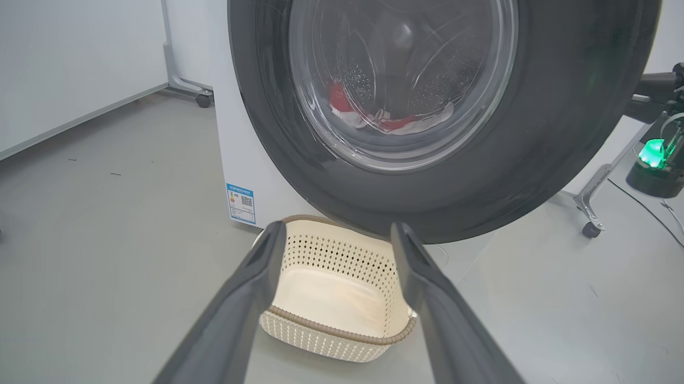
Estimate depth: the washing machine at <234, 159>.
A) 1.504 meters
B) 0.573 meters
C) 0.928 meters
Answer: B
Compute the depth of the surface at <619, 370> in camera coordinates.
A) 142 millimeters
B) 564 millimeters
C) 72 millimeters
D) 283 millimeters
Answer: B
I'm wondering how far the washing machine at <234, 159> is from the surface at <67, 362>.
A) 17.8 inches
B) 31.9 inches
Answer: A
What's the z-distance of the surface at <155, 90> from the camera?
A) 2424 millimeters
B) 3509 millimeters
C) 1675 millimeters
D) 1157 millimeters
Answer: D
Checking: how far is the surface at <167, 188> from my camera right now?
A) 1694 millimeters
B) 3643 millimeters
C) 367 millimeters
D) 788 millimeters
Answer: D
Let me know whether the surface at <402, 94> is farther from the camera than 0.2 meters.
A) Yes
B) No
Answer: A
